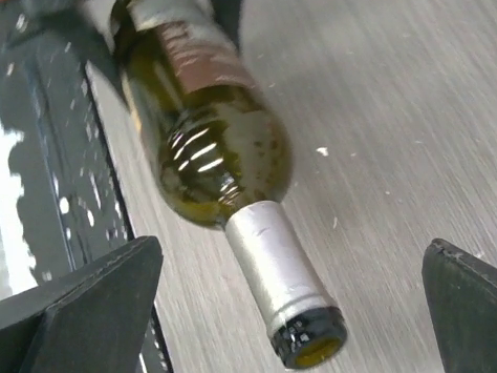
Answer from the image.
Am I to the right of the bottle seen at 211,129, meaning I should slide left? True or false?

True.

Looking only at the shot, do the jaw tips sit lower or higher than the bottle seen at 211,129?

In the shot, the jaw tips appear lower than the bottle seen at 211,129.

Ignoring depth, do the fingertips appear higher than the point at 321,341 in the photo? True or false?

True.

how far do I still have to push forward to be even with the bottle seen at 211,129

Moving straight along its axis, the tool tip reaches the level of the bottle seen at 211,129 after 3.1 in.

